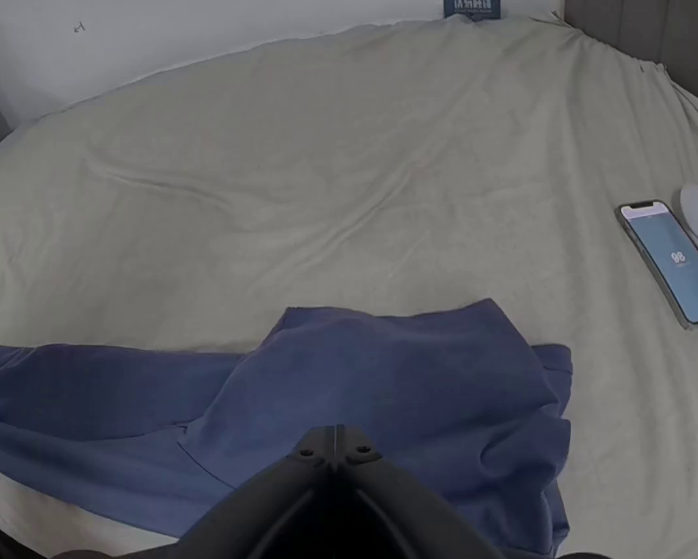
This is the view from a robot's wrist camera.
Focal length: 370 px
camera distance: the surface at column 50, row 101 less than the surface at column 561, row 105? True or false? False
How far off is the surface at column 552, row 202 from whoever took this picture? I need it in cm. 32.9
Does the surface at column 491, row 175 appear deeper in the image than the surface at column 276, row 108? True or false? False
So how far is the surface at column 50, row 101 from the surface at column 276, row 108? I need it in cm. 128.8
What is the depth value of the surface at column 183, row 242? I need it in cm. 36.5
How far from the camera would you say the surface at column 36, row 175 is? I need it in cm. 58.7
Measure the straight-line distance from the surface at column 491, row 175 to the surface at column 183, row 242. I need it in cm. 33.4
